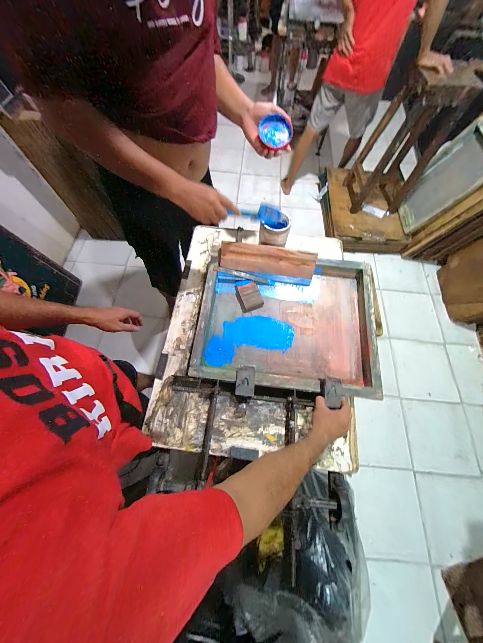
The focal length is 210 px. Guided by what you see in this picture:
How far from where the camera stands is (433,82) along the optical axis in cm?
113.5

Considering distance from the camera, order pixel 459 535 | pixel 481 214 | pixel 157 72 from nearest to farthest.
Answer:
pixel 157 72 < pixel 459 535 < pixel 481 214

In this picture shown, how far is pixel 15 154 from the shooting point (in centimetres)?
124.9

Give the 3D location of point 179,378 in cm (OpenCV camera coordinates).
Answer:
(-18.6, 17.3, 63.8)

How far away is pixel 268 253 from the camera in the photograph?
2.363ft

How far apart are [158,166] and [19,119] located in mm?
1210

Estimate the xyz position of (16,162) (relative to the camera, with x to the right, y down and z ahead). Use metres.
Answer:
(-1.366, -0.967, 1.284)

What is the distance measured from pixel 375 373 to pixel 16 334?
78.0 cm

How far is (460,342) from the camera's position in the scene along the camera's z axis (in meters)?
1.514

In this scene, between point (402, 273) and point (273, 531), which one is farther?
point (402, 273)

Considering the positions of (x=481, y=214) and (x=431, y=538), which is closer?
(x=431, y=538)

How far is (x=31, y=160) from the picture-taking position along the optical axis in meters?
1.274

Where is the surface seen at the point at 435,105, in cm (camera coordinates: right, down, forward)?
(109.7, -122.3, 119.8)

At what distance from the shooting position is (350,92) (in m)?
1.431

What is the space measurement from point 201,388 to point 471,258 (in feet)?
6.937

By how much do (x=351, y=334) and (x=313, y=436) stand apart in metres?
0.368

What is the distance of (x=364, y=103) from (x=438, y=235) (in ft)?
3.517

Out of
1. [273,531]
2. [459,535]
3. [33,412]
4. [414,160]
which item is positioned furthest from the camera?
[414,160]

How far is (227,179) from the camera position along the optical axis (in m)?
2.178

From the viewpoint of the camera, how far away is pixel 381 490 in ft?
3.753

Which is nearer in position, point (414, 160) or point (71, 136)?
point (71, 136)

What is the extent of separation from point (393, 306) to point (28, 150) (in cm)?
256.2

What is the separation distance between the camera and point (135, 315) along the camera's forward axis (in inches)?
24.00
